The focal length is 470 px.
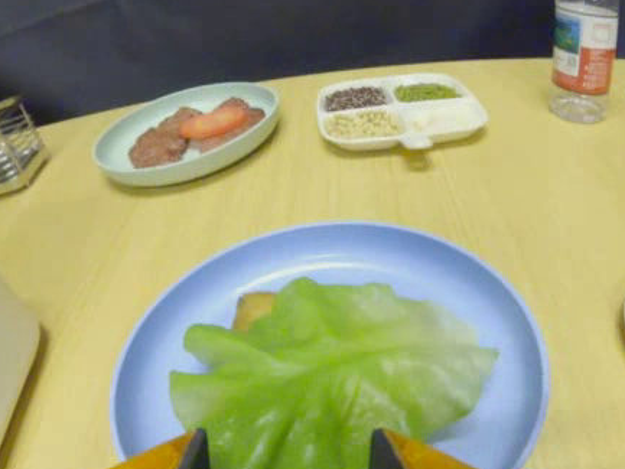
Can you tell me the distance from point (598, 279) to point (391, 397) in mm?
171

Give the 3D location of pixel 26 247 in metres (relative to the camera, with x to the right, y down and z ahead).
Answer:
(-0.264, 0.014, 0.372)

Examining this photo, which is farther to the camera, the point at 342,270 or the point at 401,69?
the point at 401,69

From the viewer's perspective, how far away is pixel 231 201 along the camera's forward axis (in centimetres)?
38.2

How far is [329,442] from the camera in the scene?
157 millimetres

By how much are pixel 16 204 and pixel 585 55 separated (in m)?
0.622

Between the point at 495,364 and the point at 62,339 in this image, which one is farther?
the point at 62,339

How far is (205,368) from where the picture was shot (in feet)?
0.748

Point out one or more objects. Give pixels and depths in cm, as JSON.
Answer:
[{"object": "blue plate", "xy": [490, 297], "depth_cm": 22.7}, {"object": "wooden table", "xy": [583, 196], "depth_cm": 31.8}]

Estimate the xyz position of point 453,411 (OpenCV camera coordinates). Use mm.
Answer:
(57, 82, 168)

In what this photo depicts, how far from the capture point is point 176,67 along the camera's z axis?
0.706 metres

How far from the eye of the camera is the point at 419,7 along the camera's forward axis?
644mm

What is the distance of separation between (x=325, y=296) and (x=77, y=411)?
160 millimetres

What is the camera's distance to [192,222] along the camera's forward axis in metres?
0.363

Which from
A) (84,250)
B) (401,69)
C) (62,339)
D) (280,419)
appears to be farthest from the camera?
(401,69)

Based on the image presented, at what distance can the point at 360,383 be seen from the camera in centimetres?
17.1

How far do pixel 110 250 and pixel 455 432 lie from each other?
11.50 inches

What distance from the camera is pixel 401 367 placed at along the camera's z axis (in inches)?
6.93
